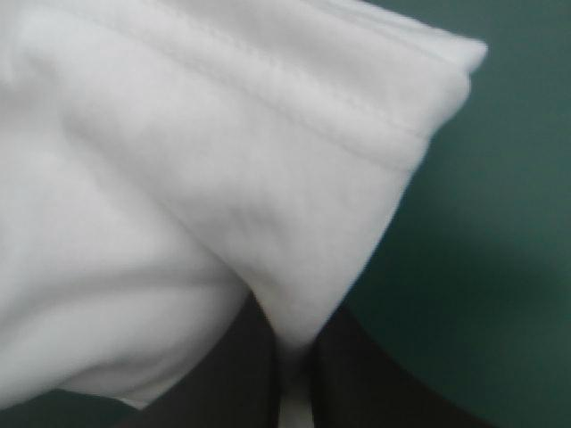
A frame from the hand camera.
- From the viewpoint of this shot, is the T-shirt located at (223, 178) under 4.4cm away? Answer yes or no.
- no
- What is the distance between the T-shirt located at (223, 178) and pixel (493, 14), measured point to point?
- 7.8cm
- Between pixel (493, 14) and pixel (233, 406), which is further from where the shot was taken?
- pixel (493, 14)
